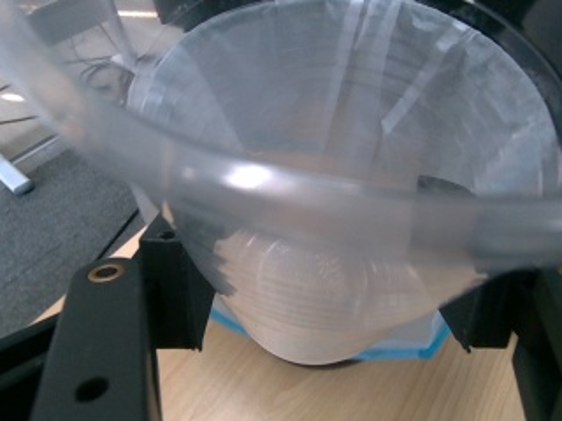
Judging from the image, how far is point <39, 132> from point <93, 255>?
[A] 0.39 meters
[B] 0.77 meters
Answer: [B] 0.77 meters
From this vantage point, how far off is point <13, 235>?
[A] 0.74 meters
[B] 1.32 meters
[C] 0.41 meters
[D] 0.23 meters
Answer: [B] 1.32 meters
Which is closest to the camera between point <93, 255> and point <392, 342>?
[A] point <392, 342>
[B] point <93, 255>
Answer: [A] point <392, 342>
Distance to point <50, 148> exceeds distance to point <185, 323> by how much?
[A] 1.52 meters
[B] 2.37 meters
Answer: [A] 1.52 meters
At what distance from the camera does point <39, 132> appear?
[A] 1.67 meters
[B] 1.06 meters
[C] 2.63 meters
[D] 0.68 meters
Answer: [A] 1.67 meters
What's the distance from my viewpoint to point <76, 218>?
[A] 0.89 meters
[B] 2.06 meters
[C] 1.35 meters
Answer: [C] 1.35 meters
how far point <392, 342> from point <185, 323>
[A] 0.20 meters
[B] 0.11 meters
[C] 0.06 meters
[D] 0.39 meters
Answer: [A] 0.20 meters
